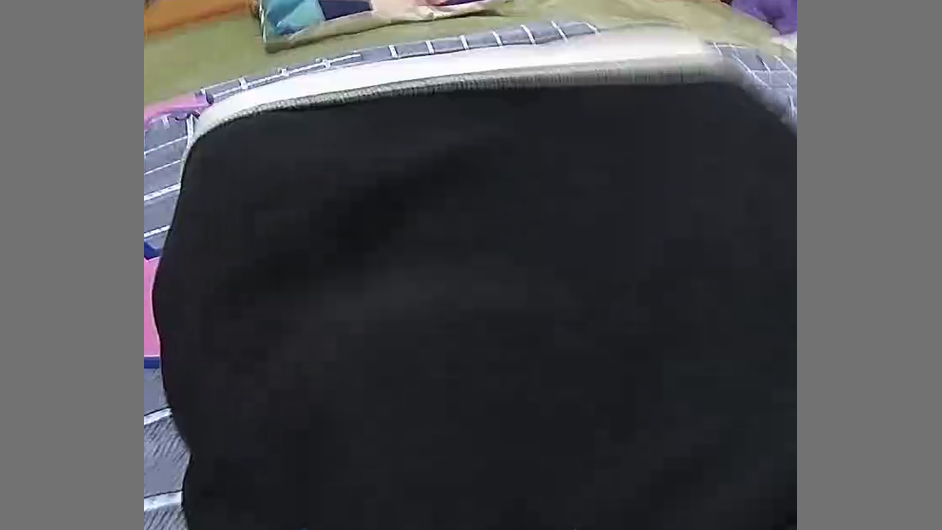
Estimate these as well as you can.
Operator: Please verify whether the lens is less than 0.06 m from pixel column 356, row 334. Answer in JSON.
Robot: {"answer": false}
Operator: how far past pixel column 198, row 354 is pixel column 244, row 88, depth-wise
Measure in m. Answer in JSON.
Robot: {"answer_m": 0.333}
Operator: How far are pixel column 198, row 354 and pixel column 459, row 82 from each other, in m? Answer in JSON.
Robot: {"answer_m": 0.138}
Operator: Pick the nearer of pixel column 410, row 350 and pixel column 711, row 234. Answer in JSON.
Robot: {"answer": "pixel column 410, row 350"}
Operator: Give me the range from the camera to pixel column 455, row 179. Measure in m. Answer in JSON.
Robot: {"answer_m": 0.178}
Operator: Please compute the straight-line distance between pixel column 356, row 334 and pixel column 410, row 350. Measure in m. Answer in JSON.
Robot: {"answer_m": 0.016}
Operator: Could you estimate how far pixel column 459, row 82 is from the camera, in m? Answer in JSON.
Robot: {"answer_m": 0.200}
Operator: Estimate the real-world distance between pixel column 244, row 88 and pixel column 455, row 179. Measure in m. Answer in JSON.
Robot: {"answer_m": 0.398}
